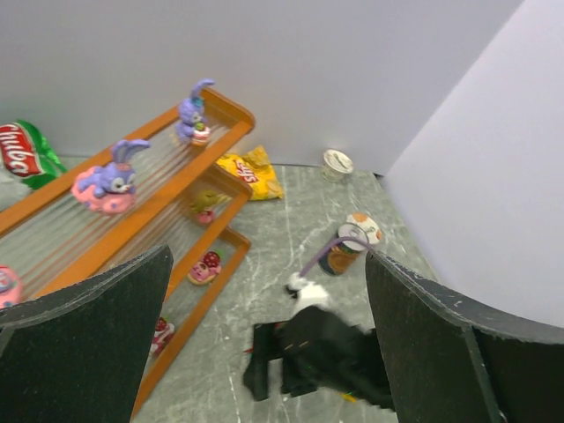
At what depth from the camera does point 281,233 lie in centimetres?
81.8

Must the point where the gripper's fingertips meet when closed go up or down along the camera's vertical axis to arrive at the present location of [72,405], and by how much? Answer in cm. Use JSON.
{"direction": "down", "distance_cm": 2.8}

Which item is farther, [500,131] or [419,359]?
[500,131]

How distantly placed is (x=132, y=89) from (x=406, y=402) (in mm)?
730

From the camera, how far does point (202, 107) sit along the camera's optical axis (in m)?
0.45

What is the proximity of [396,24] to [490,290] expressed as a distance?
65.5 cm

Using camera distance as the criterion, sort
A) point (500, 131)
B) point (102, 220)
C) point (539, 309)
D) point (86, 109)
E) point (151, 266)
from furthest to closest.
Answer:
1. point (500, 131)
2. point (539, 309)
3. point (86, 109)
4. point (102, 220)
5. point (151, 266)

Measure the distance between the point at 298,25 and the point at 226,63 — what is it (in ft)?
0.52

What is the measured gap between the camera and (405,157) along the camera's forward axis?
3.485 ft

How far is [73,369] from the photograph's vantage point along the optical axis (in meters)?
0.08

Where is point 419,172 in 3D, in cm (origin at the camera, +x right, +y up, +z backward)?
(41.0, 12.3, -101.5)

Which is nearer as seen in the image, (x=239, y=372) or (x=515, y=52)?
(x=239, y=372)

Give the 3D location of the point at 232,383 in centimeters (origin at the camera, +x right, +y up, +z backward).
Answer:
(-8.1, -28.2, -56.8)

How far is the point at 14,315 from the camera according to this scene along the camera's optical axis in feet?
0.24

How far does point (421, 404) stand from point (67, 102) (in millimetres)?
771

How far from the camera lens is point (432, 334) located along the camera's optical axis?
0.08m

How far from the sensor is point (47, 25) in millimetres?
547

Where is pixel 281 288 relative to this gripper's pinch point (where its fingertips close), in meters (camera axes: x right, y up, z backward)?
(0.007, -0.138, -0.570)

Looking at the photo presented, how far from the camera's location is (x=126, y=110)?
0.71 m

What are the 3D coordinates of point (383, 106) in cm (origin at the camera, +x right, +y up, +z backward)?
(27.0, 28.3, -90.3)

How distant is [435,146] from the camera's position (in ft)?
3.16

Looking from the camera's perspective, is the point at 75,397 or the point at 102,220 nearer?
the point at 75,397

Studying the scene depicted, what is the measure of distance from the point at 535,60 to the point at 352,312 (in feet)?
2.21

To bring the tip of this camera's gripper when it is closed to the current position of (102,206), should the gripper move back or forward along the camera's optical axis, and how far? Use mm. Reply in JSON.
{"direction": "forward", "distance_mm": 188}

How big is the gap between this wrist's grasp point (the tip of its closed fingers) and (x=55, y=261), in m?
0.26

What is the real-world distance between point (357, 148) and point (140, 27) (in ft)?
2.12

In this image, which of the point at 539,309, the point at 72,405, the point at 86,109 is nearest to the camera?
the point at 72,405
